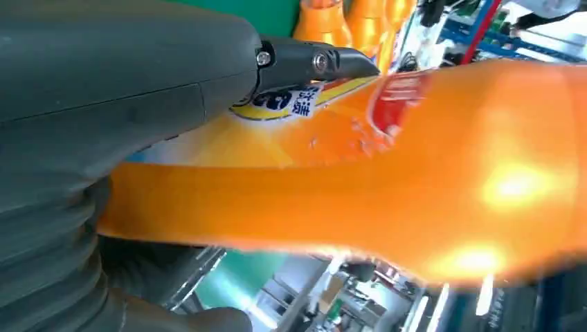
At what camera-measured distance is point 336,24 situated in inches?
13.06

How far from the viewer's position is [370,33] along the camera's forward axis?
1.326 ft
